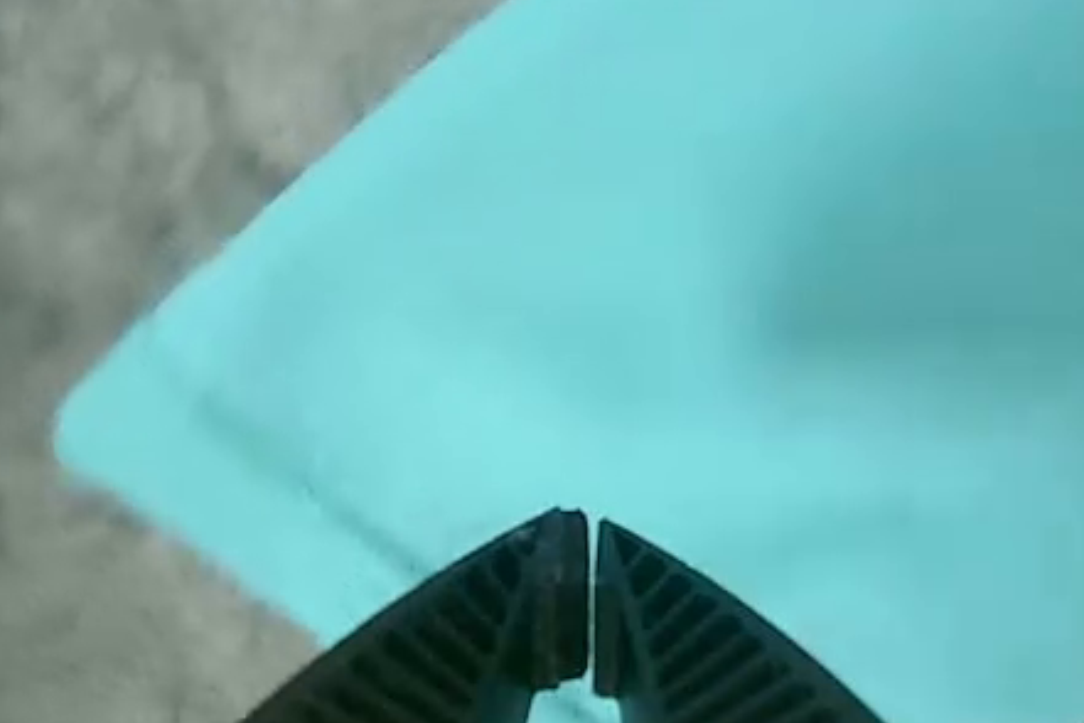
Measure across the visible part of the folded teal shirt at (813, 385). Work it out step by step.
Physical span ~ 16.2 cm
Edges: (507, 2), (1083, 722)
Apparent span = sqrt((1083 - 507)**2 + (722 - 2)**2) = 922 px
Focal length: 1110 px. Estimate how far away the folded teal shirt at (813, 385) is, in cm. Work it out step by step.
Depth = focal length * physical span / apparent span = 1110 * 16.2 / 922 = 19.5 cm
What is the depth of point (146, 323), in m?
0.182
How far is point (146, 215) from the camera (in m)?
0.177
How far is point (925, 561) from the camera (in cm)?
19.5
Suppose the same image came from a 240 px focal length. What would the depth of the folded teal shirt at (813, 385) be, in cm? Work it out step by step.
Depth = focal length * physical span / apparent span = 240 * 16.2 / 922 = 4.2 cm
